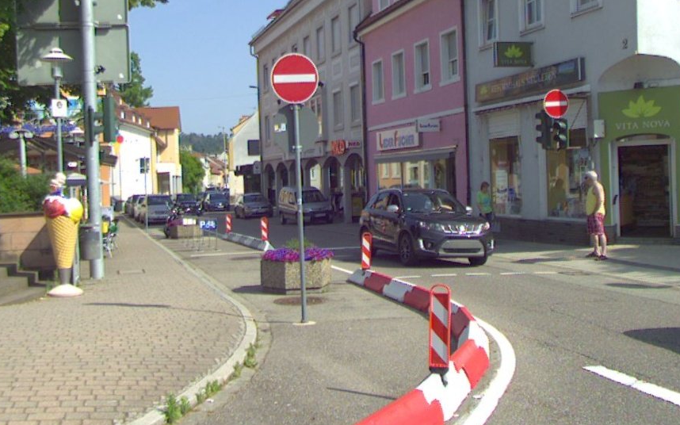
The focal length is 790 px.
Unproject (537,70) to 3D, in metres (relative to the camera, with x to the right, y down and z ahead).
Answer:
(4.97, -3.45, 20.31)

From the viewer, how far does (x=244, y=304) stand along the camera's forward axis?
37.8 ft

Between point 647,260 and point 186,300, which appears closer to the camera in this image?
point 186,300

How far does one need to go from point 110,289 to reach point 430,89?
632 inches

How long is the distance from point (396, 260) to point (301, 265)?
17.1 ft

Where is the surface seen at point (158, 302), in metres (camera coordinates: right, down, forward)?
(-2.61, 1.24, 11.19)

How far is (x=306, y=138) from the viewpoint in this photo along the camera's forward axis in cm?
4019

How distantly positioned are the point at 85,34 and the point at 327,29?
23089 millimetres

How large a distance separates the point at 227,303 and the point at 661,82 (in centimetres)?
1146

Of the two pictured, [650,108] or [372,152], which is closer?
[650,108]

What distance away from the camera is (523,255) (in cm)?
1822

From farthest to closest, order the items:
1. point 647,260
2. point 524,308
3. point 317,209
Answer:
point 317,209
point 647,260
point 524,308

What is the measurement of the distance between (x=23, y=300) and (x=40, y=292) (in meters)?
0.73

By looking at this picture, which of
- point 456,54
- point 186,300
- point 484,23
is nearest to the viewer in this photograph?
point 186,300

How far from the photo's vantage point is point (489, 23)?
911 inches

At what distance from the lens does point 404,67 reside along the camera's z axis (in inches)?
1122

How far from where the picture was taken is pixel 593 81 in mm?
18462

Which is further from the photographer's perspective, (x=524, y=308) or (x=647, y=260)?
(x=647, y=260)

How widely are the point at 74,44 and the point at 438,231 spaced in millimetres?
8024

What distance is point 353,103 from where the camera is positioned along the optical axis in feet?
112

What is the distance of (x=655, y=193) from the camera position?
858 inches

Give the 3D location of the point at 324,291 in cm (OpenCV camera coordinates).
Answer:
(-26, 121, 1257)

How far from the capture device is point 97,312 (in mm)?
9931
